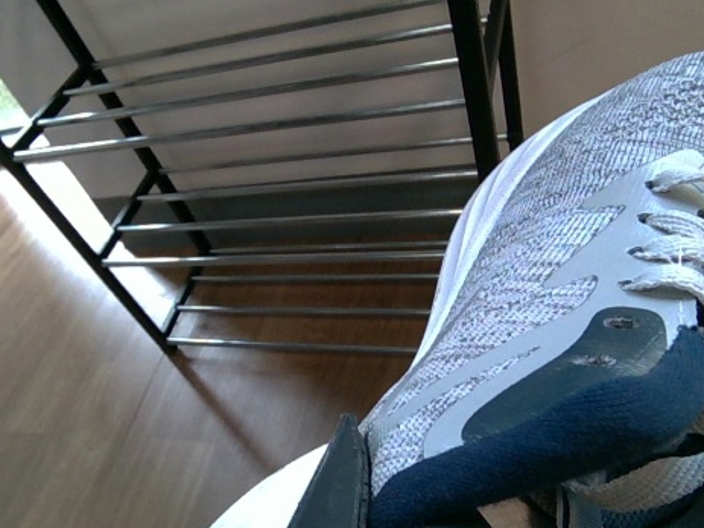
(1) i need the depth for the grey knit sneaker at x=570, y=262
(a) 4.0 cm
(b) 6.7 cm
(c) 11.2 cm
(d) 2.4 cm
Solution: c
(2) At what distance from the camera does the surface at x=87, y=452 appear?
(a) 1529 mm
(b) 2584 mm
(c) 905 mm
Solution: c
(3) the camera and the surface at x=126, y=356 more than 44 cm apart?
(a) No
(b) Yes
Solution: b
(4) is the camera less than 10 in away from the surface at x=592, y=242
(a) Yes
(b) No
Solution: a
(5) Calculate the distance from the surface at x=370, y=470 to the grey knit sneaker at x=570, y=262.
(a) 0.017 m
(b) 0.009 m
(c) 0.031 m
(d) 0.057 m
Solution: d
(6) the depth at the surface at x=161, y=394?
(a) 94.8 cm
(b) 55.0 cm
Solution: a
